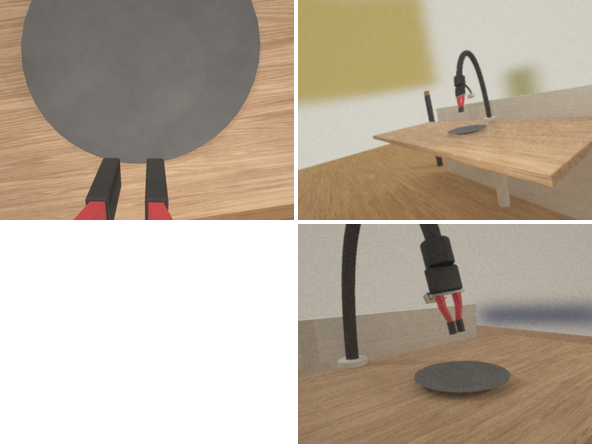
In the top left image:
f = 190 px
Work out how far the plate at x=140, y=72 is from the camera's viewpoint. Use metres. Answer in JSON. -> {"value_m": 0.203}
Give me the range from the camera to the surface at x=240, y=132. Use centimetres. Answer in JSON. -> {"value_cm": 26.6}
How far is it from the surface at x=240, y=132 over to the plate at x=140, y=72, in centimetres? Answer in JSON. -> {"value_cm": 17.1}
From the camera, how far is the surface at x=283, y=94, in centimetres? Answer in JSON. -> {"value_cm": 23.8}
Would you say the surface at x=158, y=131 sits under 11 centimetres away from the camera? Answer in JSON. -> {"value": false}
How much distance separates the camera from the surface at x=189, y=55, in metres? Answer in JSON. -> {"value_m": 0.198}
